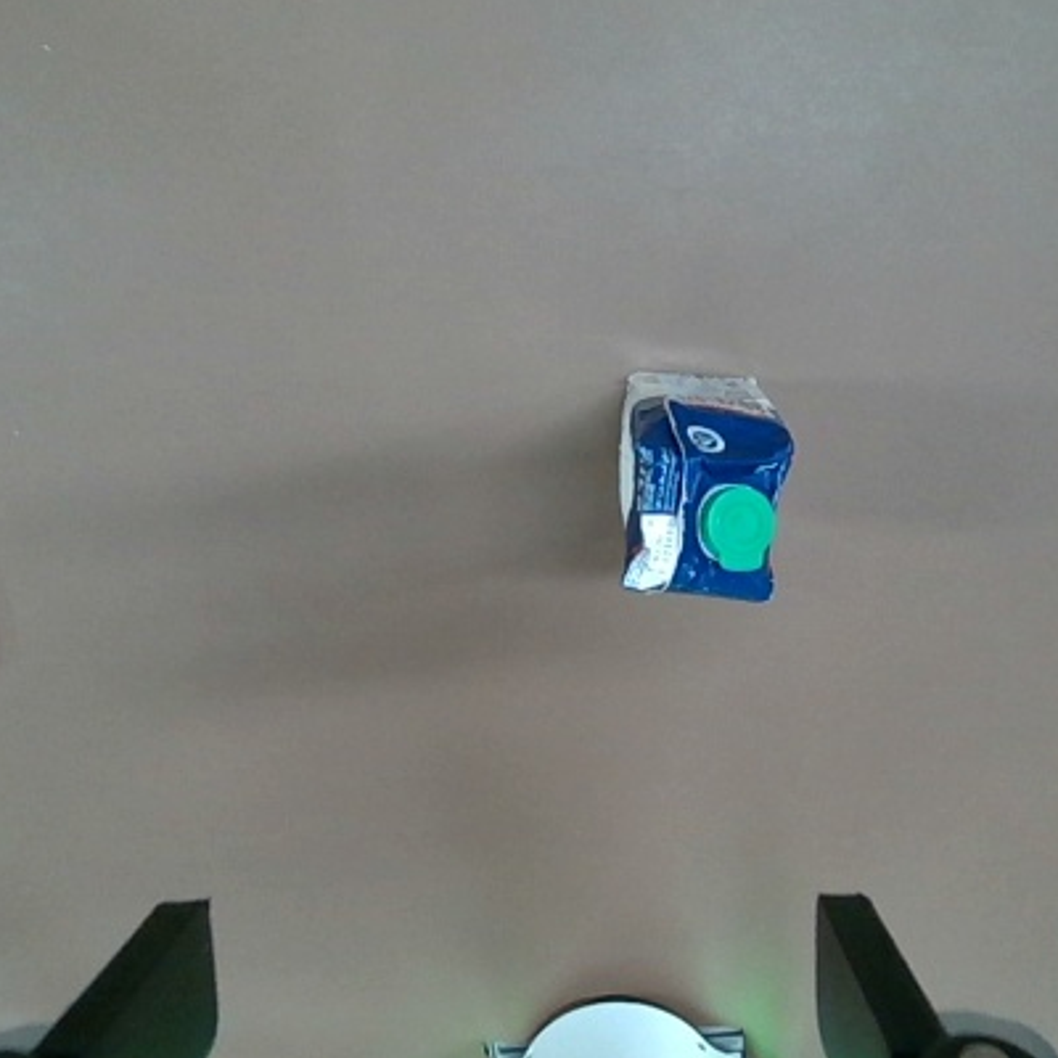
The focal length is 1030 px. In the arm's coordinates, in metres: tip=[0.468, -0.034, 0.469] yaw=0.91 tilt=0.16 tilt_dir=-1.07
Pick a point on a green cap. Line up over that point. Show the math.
Green cap: at (739, 517)
Where the gripper would land: (604, 438)
Gap right in the picture ~ 0.061 m
Gap up in the picture ~ -0.001 m
Picture right, in the arm's axes = (cos(yaw), sin(yaw)) = (cos(0.91), sin(0.91)) = (0.614, 0.790)
Picture up, in the arm's axes = (-sin(yaw), cos(yaw)) = (-0.790, 0.614)
Move = gap right * picture right + gap up * picture up = 0.061 * (0.614, 0.790) + (-0.001) * (-0.790, 0.614) = (0.038, 0.048) m
New position = tip + move = (0.468, -0.034) + (0.038, 0.048) = (0.506, 0.014) m
Distance to move = sqrt(0.038**2 + 0.048**2) = 0.061 m
Lined up already (within 0.02 m)? 0.061 >= 0.02, so no
